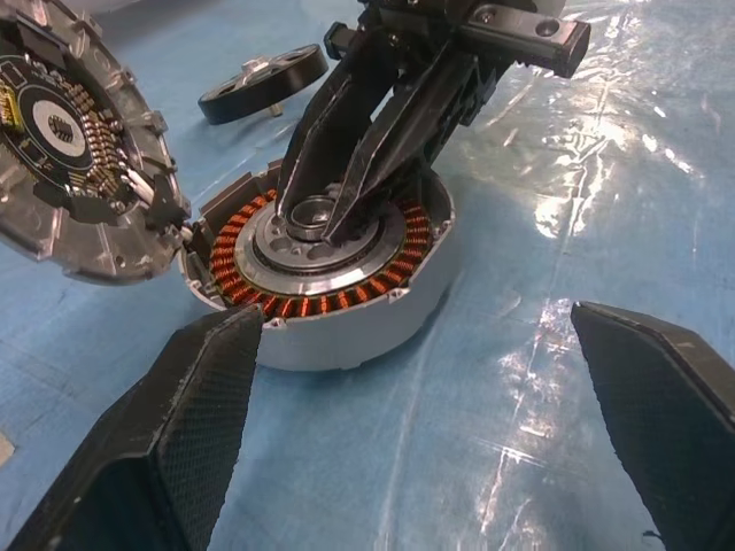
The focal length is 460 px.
Q1. Looking at this photo, what's the depth of the spot at pixel (40, 57)?
A: 4 in
B: 7 in
A1. A: 4 in

Q2. ok so the spot at pixel (449, 108) and the spot at pixel (546, 136), which one is further away from the camera in this shot
A: the spot at pixel (546, 136)
B: the spot at pixel (449, 108)
A2. A: the spot at pixel (546, 136)

Q3. Find the depth of the spot at pixel (432, 442).
A: 5 in
B: 8 in
C: 13 in
D: 3 in
A3. A: 5 in

